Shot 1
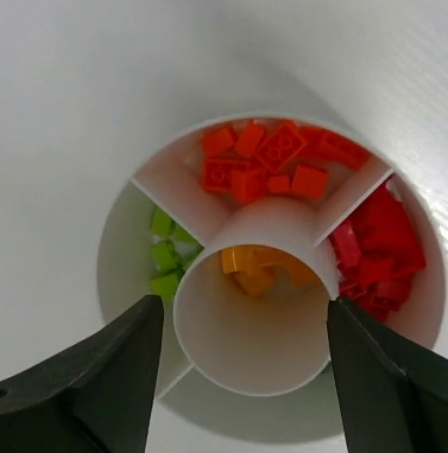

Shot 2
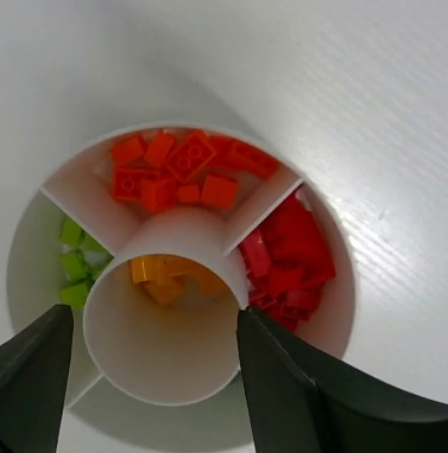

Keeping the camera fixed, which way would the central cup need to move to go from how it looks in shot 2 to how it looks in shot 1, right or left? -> right
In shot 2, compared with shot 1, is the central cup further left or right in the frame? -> left
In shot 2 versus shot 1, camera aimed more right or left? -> right
